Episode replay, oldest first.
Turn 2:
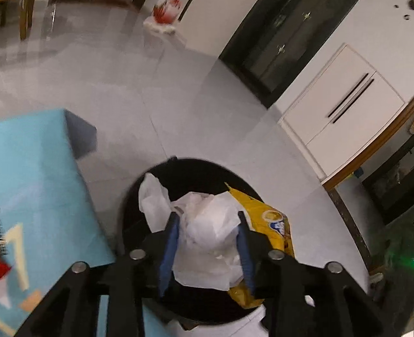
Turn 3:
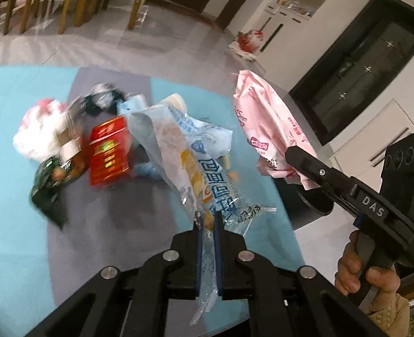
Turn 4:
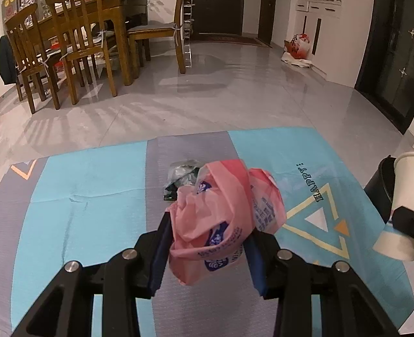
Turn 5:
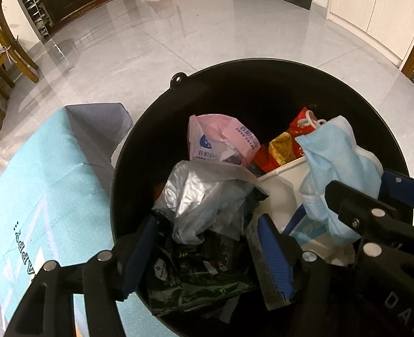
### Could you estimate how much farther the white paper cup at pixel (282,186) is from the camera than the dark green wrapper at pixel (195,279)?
5 centimetres

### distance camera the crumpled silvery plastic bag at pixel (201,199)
11 centimetres

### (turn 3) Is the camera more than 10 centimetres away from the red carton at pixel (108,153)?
Yes

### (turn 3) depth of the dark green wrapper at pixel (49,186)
18 centimetres

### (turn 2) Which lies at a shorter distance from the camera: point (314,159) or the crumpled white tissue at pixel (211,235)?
The crumpled white tissue at pixel (211,235)

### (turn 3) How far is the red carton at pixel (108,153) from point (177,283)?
20 centimetres

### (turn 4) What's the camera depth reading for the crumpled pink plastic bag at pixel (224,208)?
9 centimetres

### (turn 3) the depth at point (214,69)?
156 centimetres

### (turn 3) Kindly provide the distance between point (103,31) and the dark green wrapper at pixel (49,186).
157 centimetres

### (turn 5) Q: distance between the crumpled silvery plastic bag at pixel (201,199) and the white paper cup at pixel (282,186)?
7 centimetres

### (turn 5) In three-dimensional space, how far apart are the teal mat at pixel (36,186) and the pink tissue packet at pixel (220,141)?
21 centimetres

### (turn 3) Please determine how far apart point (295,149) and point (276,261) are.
23 centimetres

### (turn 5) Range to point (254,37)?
82 centimetres

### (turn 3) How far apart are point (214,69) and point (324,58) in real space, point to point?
149 centimetres

